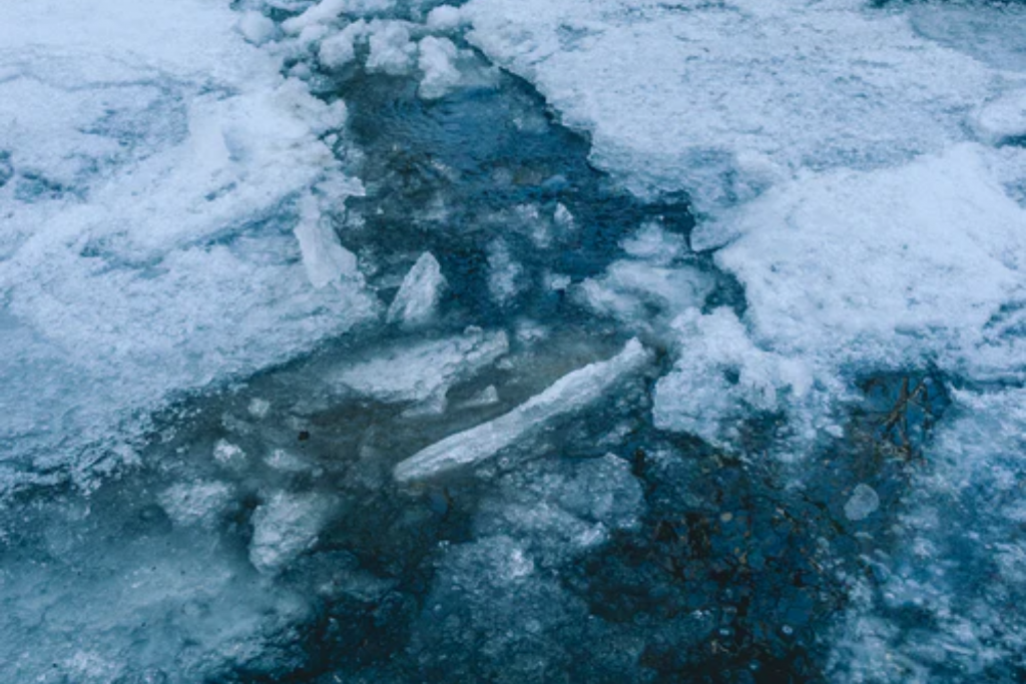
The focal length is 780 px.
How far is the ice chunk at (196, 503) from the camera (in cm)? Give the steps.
Edges: (158, 500), (234, 490)
Real span: about 21.2 cm
Span in the image = sqrt((234 - 158)^2 + (500 - 490)^2) = 77 px
Depth = focal length * real span / span in the image = 780 * 21.2 / 77 = 214.8 cm
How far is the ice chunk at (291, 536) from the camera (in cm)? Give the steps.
Edges: (250, 562), (334, 498)
Real span: about 27.9 cm
Span in the image = sqrt((334 - 250)^2 + (562 - 498)^2) = 106 px
Depth = focal length * real span / span in the image = 780 * 27.9 / 106 = 205.3 cm
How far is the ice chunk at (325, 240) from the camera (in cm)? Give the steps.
Edges: (307, 193), (337, 283)
Real span: about 33.7 cm
Span in the image = sqrt((337 - 307)^2 + (283 - 193)^2) = 95 px
Depth = focal length * real span / span in the image = 780 * 33.7 / 95 = 276.7 cm
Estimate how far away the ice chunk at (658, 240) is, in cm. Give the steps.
Edges: (625, 237), (686, 255)
Real span: about 23.5 cm
Span in the image = sqrt((686 - 625)^2 + (255 - 237)^2) = 64 px
Depth = focal length * real span / span in the image = 780 * 23.5 / 64 = 286.4 cm
